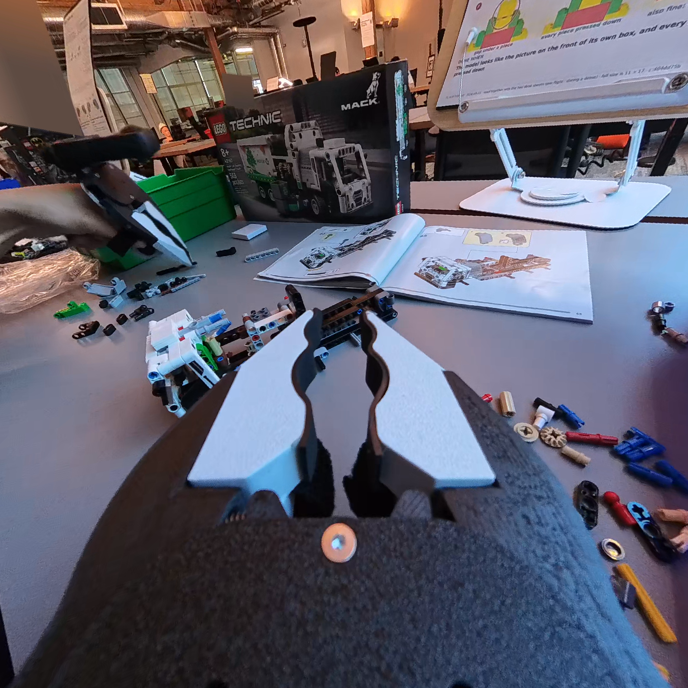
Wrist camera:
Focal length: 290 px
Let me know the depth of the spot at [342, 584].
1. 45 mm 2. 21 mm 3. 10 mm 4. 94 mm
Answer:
1. 45 mm
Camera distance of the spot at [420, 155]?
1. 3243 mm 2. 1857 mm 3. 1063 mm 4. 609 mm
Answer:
2. 1857 mm
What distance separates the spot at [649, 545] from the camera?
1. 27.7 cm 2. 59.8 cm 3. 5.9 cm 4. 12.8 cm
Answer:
4. 12.8 cm
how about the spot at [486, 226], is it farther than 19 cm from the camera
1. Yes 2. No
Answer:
1. Yes
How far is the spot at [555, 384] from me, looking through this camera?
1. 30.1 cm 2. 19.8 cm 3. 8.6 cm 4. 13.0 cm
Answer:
2. 19.8 cm
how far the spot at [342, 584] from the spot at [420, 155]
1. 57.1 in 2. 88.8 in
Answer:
2. 88.8 in
